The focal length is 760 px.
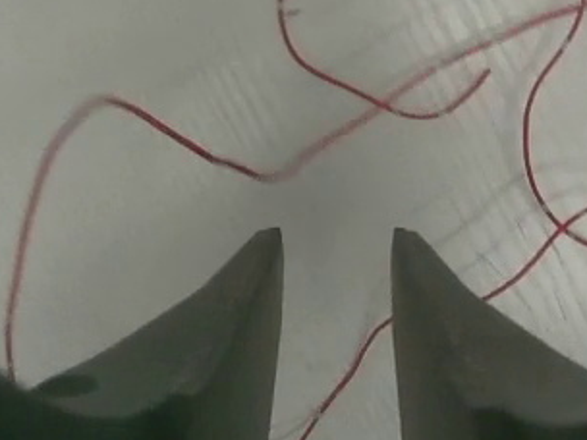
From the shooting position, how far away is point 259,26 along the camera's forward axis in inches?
8.79

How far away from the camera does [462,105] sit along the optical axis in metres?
0.223

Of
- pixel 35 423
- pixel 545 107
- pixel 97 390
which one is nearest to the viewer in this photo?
pixel 35 423

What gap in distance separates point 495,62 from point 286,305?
9.9 cm

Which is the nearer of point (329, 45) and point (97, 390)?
point (97, 390)

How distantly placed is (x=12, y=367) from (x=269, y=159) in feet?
0.352

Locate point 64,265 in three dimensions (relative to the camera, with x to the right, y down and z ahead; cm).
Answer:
(-7.2, 1.4, 24.4)

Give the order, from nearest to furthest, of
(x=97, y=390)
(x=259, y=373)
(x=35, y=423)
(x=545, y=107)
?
(x=35, y=423) < (x=97, y=390) < (x=259, y=373) < (x=545, y=107)

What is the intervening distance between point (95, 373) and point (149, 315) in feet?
0.545

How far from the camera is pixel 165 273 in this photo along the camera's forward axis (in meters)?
0.241

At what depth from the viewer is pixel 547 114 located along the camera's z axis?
0.727 feet

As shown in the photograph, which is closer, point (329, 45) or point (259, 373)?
point (259, 373)

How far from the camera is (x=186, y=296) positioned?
243 millimetres

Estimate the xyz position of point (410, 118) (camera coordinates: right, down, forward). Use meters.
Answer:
(0.035, -0.031, 0.225)

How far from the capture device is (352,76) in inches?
8.82

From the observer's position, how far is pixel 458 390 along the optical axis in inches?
2.85

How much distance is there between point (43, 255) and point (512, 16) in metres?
0.163

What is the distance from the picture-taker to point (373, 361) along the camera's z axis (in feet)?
0.794

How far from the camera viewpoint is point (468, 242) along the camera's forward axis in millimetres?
231

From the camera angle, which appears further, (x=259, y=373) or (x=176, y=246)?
(x=176, y=246)

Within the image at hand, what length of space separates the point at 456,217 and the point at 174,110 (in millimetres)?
92

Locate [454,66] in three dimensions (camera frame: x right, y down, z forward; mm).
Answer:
(48, -46, 221)

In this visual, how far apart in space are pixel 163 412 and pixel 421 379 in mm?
39
